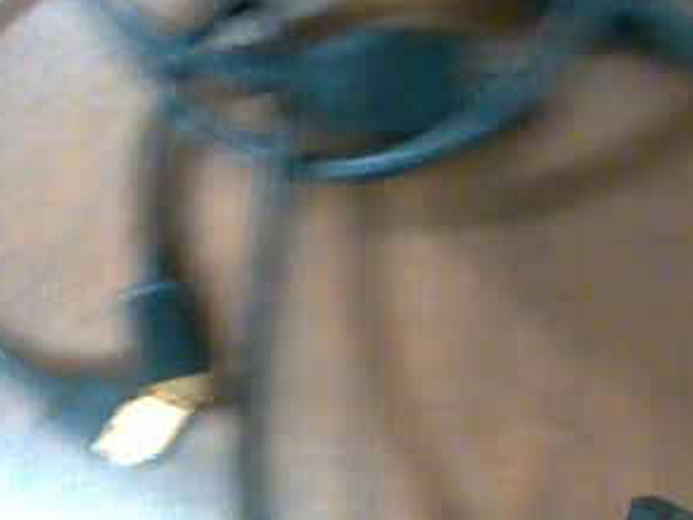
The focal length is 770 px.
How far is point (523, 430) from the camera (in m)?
0.142
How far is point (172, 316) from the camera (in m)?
0.166
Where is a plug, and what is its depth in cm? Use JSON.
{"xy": [148, 421], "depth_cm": 17.1}
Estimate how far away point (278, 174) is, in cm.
16.3
